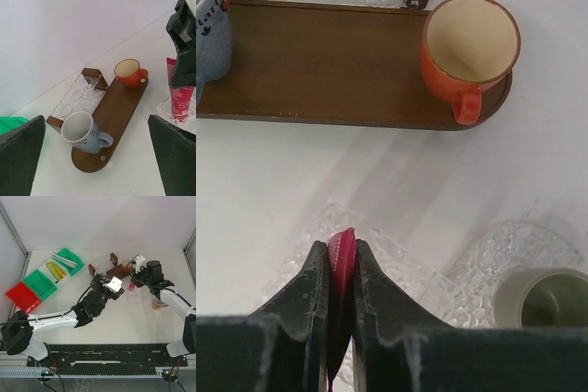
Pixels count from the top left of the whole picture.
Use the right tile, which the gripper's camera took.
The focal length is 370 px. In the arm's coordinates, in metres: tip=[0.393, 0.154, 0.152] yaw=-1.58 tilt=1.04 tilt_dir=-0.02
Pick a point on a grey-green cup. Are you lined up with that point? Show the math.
Grey-green cup: pixel (559, 300)
Going straight down, the gripper lands at: (340, 253)
Gap right in the picture: about 0.162 m
Gap up in the picture: about -0.036 m
Picture right, in the arm's axes = (cos(yaw), sin(yaw)) = (cos(-1.58), sin(-1.58)) = (-0.009, -1.000)
Picture up, in the arm's axes = (-sin(yaw), cos(yaw)) = (1.000, -0.009)
Move = gap right * picture right + gap up * picture up = 0.162 * (-0.009, -1.000) + (-0.036) * (1.000, -0.009) = (-0.037, -0.162) m
New position = tip + move = (0.393, 0.154) + (-0.037, -0.162) = (0.356, -0.008) m
Distance to move = sqrt((-0.037)^2 + (-0.162)^2) = 0.166 m
Lined up (within 0.02 m)? 0.166 >= 0.02, so no
